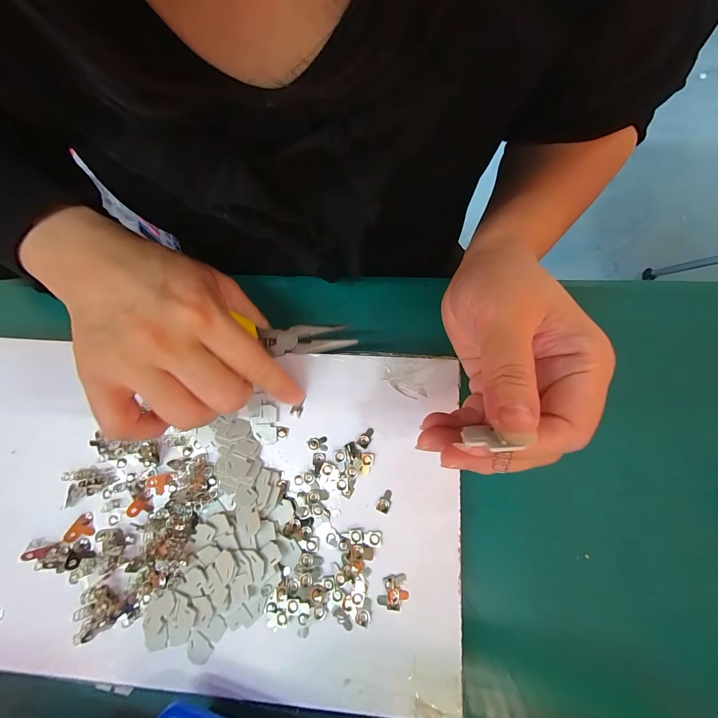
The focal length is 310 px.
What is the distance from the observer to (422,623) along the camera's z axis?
0.594ft

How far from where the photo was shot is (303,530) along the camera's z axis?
195 millimetres

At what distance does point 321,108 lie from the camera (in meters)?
0.154

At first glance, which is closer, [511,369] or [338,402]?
[511,369]

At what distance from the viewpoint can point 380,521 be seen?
0.646 feet

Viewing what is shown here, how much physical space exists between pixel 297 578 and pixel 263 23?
11.04 inches

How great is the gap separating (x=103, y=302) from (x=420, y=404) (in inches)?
7.39

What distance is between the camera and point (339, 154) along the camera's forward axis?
0.533 ft

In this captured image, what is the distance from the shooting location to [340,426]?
0.213m

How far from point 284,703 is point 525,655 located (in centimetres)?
28.4

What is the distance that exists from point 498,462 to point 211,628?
19.8cm

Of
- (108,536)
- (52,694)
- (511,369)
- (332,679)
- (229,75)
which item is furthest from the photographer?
(52,694)

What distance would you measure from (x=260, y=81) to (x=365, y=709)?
0.332m

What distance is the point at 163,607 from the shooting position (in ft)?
0.613

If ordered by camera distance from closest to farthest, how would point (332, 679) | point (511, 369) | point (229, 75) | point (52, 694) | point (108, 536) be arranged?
1. point (511, 369)
2. point (229, 75)
3. point (332, 679)
4. point (108, 536)
5. point (52, 694)

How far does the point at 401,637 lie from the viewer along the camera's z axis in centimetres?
18.0

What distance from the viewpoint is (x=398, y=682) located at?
6.89 inches

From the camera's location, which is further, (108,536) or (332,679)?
(108,536)

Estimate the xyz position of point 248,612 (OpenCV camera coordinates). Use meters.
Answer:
(-0.066, 0.151, 0.187)

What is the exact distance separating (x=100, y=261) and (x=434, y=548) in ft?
0.815

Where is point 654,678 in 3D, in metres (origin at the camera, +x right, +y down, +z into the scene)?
(0.244, 0.264, 0.257)

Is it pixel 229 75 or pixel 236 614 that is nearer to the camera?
pixel 229 75

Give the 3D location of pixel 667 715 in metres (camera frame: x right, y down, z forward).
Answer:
(0.238, 0.275, 0.240)
